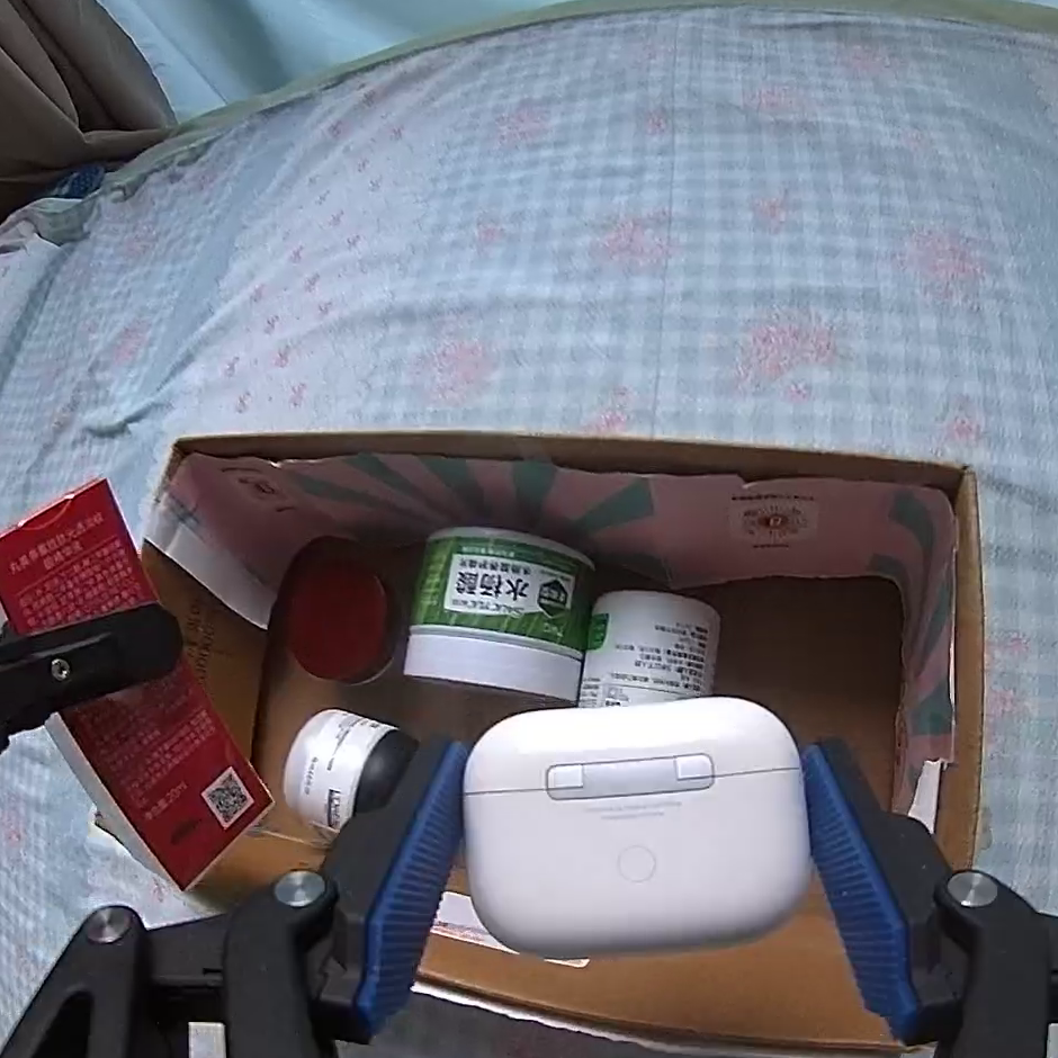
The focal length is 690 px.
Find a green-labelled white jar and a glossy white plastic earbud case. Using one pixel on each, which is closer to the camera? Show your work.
Green-labelled white jar: pixel (505, 617), depth: about 23.1 cm
Glossy white plastic earbud case: pixel (635, 825), depth: about 10.1 cm
Depths: 10.1 < 23.1
Closer: glossy white plastic earbud case
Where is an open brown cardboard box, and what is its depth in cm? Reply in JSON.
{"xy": [964, 668], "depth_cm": 16.4}
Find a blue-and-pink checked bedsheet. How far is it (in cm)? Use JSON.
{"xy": [742, 262], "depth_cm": 31.9}
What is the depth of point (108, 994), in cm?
4.9
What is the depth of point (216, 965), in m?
0.06
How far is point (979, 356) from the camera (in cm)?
28.0
